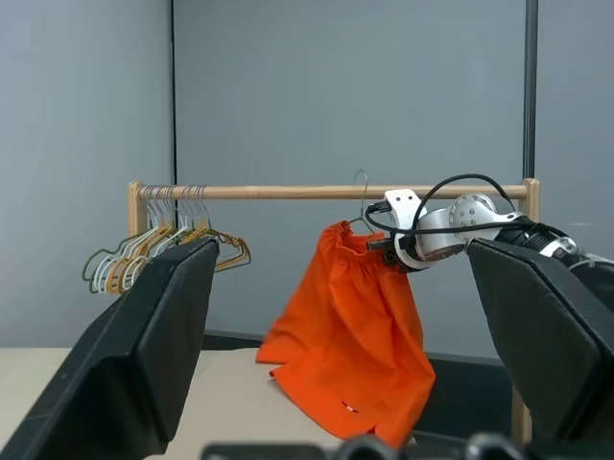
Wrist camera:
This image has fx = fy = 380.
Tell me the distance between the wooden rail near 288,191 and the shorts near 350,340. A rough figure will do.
315 millimeters.

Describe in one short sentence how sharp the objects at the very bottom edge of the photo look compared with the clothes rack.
The dark objects at the bottom edge are blurry, while the clothes rack is in clearer focus.

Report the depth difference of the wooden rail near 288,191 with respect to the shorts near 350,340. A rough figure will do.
166 millimeters.

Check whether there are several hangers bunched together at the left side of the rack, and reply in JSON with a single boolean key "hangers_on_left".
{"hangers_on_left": true}

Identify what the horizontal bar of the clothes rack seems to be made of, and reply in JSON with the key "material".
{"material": "wood"}

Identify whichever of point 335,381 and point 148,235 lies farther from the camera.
Point 148,235.

